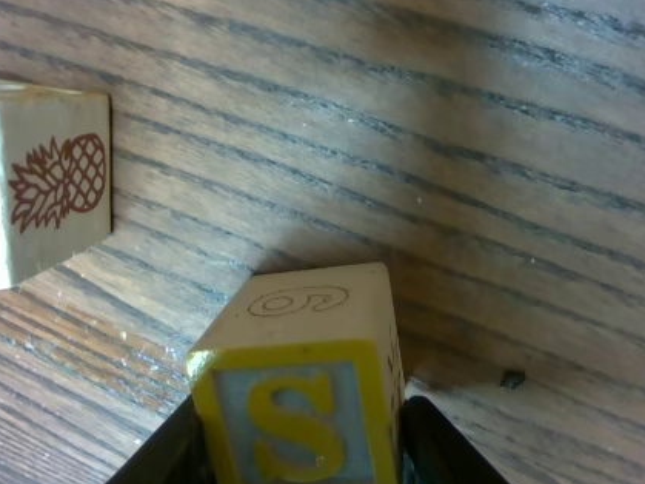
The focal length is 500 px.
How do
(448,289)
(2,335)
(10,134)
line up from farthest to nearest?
(2,335) → (448,289) → (10,134)

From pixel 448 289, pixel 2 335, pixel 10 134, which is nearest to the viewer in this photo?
pixel 10 134

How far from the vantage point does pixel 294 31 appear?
3.49 inches

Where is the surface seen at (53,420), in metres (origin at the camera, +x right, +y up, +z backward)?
(-0.069, -0.046, -0.128)

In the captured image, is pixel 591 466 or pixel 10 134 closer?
pixel 10 134

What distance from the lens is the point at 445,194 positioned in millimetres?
92

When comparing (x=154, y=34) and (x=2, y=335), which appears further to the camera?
(x=2, y=335)

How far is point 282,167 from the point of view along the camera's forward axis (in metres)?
0.096

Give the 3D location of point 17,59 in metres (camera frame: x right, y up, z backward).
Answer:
(-0.062, 0.037, -0.100)

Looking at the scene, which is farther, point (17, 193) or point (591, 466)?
point (591, 466)

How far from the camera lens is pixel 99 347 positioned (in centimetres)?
11.8

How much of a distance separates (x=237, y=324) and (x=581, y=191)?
6.4 cm

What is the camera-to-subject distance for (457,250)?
0.311ft

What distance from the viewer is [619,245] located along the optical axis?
0.089 m

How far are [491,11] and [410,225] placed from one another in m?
0.039

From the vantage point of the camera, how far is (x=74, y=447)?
0.426ft

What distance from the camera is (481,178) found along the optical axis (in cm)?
9.0

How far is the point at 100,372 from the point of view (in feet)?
0.395

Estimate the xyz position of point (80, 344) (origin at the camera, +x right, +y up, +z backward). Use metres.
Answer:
(-0.058, -0.024, -0.119)

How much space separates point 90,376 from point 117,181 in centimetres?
5.1

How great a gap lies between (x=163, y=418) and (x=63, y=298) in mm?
37

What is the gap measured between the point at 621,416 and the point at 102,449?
0.121 metres

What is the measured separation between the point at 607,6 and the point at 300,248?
0.220 feet
